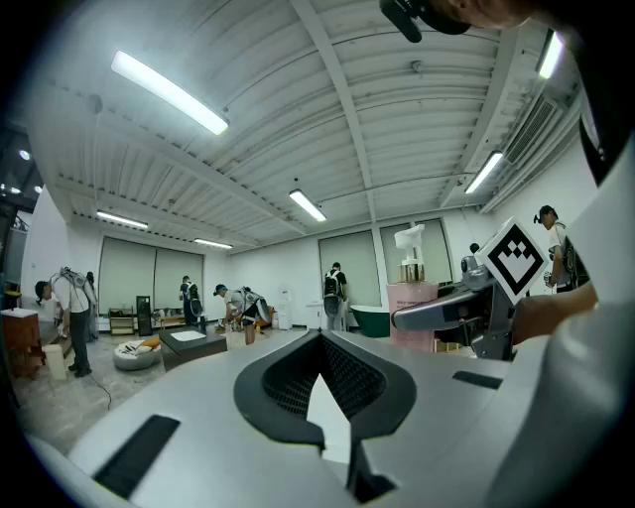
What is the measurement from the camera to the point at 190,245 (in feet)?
14.639

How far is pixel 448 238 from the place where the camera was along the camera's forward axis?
3.053 meters

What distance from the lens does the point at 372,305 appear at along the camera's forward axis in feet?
11.977

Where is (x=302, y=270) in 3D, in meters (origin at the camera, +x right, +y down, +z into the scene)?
(-0.472, 0.455, 4.481)

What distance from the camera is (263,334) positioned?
3.605 meters

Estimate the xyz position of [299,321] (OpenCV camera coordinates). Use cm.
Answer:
(-56.0, 200.5, 427.3)

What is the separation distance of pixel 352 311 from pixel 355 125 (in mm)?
3362

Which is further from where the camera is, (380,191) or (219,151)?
(380,191)

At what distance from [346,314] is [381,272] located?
4.561ft

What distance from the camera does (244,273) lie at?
5.336m

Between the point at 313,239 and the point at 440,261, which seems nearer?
the point at 440,261

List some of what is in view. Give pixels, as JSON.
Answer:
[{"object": "bottle", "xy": [411, 297]}]

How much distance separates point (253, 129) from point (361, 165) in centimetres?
144.8

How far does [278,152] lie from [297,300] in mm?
3811

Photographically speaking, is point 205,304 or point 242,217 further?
point 205,304

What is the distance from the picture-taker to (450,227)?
307.1 cm

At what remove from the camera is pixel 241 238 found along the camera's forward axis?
179.49 inches

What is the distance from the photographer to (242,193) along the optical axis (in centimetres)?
230.1
